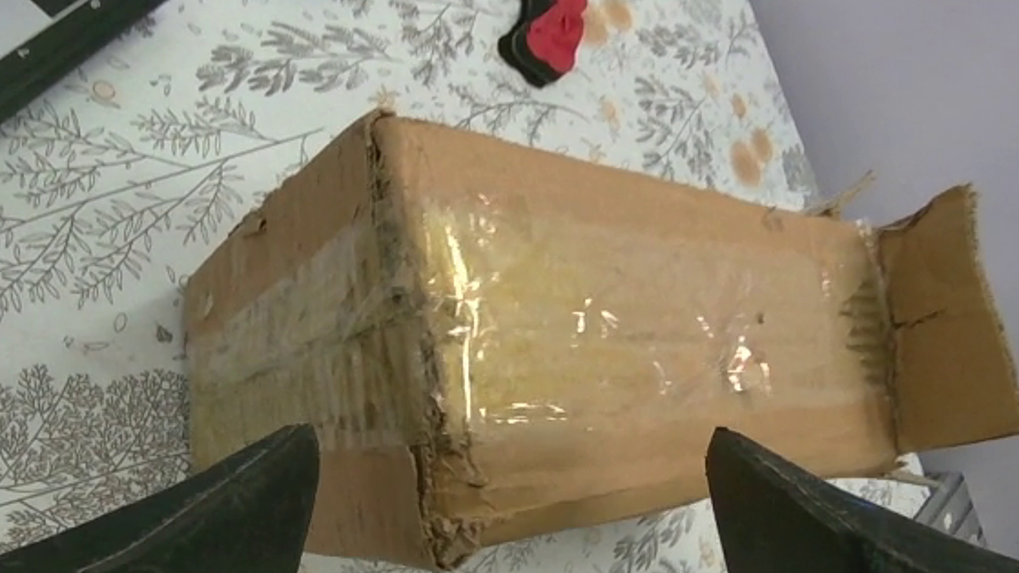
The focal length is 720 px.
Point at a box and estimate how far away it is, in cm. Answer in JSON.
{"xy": [516, 334], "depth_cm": 16.1}
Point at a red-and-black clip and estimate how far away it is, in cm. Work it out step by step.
Pixel: (540, 46)
Edges: (520, 14), (579, 43)
Size in pixels = √((579 − 520)² + (43 − 14)²) = 66 px
Real size ≈ 4.0 cm
Depth = focal length × real size / size in pixels = 720 × 4.0 / 66 = 43.6 cm
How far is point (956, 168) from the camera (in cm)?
61.6
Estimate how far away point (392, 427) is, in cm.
15.5
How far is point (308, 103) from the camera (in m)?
0.340
